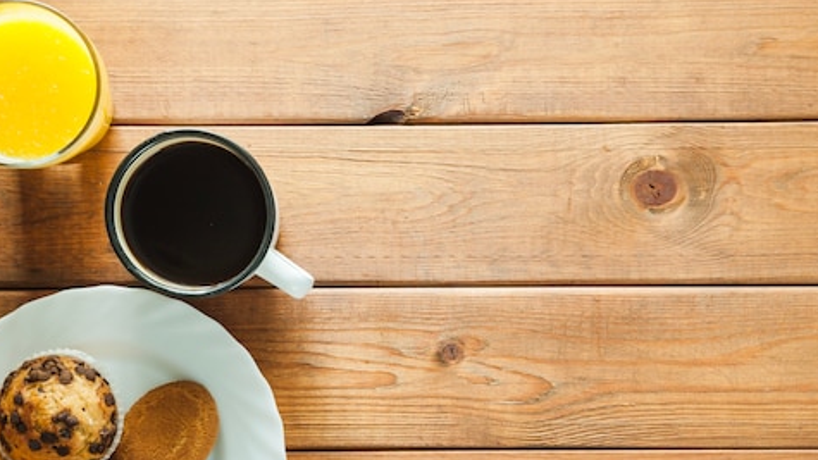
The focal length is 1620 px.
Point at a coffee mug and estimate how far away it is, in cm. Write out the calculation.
Location: (197, 217)
Opposite edges: (117, 167), (310, 288)
Size in the image = sqrt((310 - 117)^2 + (288 - 167)^2) = 228 px
Real size: about 11.4 cm
Depth = focal length * real size / size in the image = 1620 * 11.4 / 228 = 81.0 cm
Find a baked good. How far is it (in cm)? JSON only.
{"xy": [55, 417], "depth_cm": 78.7}
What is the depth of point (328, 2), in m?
0.867
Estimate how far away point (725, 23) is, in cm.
87.1
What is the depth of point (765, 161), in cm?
86.9
